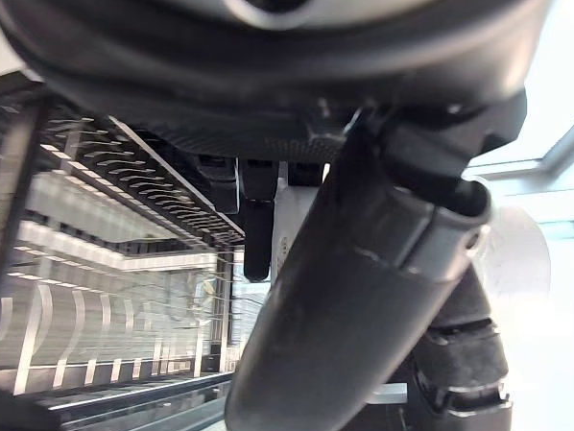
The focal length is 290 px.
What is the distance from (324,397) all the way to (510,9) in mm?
79

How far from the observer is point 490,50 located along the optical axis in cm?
4.1

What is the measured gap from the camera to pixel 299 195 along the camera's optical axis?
132 mm

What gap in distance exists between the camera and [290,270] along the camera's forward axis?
0.07 meters

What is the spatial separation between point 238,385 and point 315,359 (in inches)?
1.05

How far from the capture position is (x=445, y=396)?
9.8 cm

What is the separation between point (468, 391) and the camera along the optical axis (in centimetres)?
9.5

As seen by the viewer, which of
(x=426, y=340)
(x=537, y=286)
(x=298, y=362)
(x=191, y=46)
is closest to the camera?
(x=191, y=46)

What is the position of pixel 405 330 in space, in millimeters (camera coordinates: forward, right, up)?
(59, 25, -24)

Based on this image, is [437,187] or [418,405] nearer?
[437,187]

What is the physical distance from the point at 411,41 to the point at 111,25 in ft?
0.14

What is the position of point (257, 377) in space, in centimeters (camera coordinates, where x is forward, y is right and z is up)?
(7.0, -0.7, -4.0)

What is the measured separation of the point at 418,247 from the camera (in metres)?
0.05

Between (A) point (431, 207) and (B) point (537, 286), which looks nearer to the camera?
(A) point (431, 207)

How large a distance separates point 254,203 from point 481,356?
4.52 inches

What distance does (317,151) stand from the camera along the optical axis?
0.273 ft

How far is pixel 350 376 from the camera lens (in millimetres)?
64

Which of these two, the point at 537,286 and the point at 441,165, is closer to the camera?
the point at 441,165

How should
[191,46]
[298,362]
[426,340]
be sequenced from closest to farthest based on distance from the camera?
[191,46]
[298,362]
[426,340]

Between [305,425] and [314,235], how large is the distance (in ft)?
0.16

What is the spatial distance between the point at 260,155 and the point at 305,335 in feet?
0.17

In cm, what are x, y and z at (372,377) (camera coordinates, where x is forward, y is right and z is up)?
(6.4, 2.0, -3.7)

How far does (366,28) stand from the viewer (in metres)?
0.04
